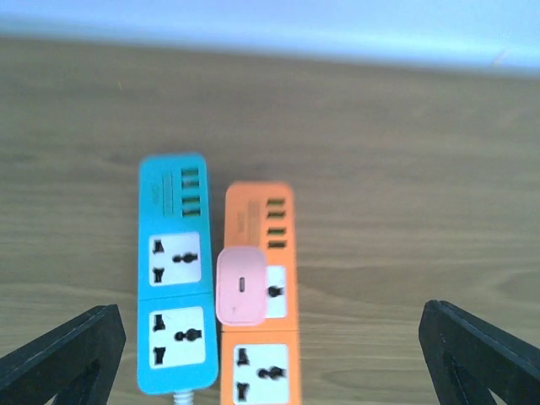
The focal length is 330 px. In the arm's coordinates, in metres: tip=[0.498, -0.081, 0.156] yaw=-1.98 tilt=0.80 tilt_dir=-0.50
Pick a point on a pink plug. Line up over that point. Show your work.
Pink plug: at (242, 286)
Spot straight below the gripper: (257, 326)
Gap right in the image ~ -0.007 m
Gap up in the image ~ 0.020 m
Image right, in the arm's axes = (cos(yaw), sin(yaw)) = (cos(-1.98), sin(-1.98)) = (-0.398, -0.917)
Image up, in the arm's axes = (-sin(yaw), cos(yaw)) = (0.917, -0.398)
Move = gap right * image right + gap up * image up = -0.007 * (-0.398, -0.917) + 0.020 * (0.917, -0.398) = (0.021, -0.002) m
Goal = tip + move = (0.498, -0.081) + (0.021, -0.002) = (0.519, -0.083) m
Distance to move = sqrt(0.021**2 + (-0.002)**2) = 0.021 m
Lined up before the move (within 0.02 m)? 0.021 >= 0.02, so no
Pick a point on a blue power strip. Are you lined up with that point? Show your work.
Blue power strip: at (164, 190)
Spot straight below the gripper: (257, 326)
Gap right in the image ~ -0.065 m
Gap up in the image ~ 0.092 m
Image right, in the arm's axes = (cos(yaw), sin(yaw)) = (cos(-1.98), sin(-1.98)) = (-0.398, -0.917)
Image up, in the arm's axes = (-sin(yaw), cos(yaw)) = (0.917, -0.398)
Move = gap right * image right + gap up * image up = -0.065 * (-0.398, -0.917) + 0.092 * (0.917, -0.398) = (0.110, 0.023) m
Goal = tip + move = (0.498, -0.081) + (0.110, 0.023) = (0.608, -0.058) m
Distance to move = sqrt(0.110**2 + 0.023**2) = 0.112 m
Lined up (within 0.02 m)? 0.112 >= 0.02, so no
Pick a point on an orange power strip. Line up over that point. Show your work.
Orange power strip: at (253, 211)
Spot straight below the gripper: (257, 326)
Gap right in the image ~ -0.001 m
Gap up in the image ~ 0.077 m
Image right, in the arm's axes = (cos(yaw), sin(yaw)) = (cos(-1.98), sin(-1.98)) = (-0.398, -0.917)
Image up, in the arm's axes = (-sin(yaw), cos(yaw)) = (0.917, -0.398)
Move = gap right * image right + gap up * image up = -0.001 * (-0.398, -0.917) + 0.077 * (0.917, -0.398) = (0.071, -0.030) m
Goal = tip + move = (0.498, -0.081) + (0.071, -0.030) = (0.569, -0.111) m
Distance to move = sqrt(0.071**2 + (-0.030)**2) = 0.077 m
Lined up before the move (within 0.02 m)? 0.077 >= 0.02, so no
